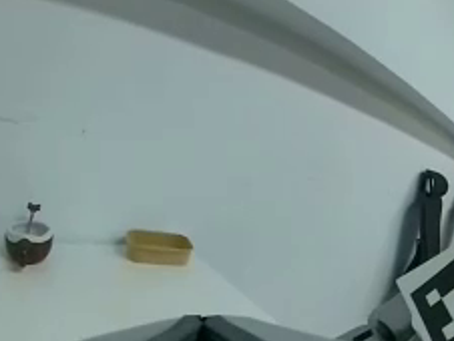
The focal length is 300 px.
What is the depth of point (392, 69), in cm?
113.2
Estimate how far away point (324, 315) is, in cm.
147.8
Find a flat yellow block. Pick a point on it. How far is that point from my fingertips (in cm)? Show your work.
Where the fingertips would meet: pixel (221, 307), depth: about 11.0 cm
Flat yellow block: pixel (157, 249), depth: about 73.9 cm
Ahead = object depth - fingertip depth = 73.9 - 11.0 = 62.9 cm
Right of the fingertips: about -11.5 cm
Down from the fingertips: about 15.0 cm
Distance = sqrt(ahead^2 + right^2 + down^2) = sqrt(62.9^2 + (-11.5)^2 + 15.0^2) = 65.7 cm
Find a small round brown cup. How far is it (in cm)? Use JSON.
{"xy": [31, 241], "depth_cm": 56.7}
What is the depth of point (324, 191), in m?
1.257
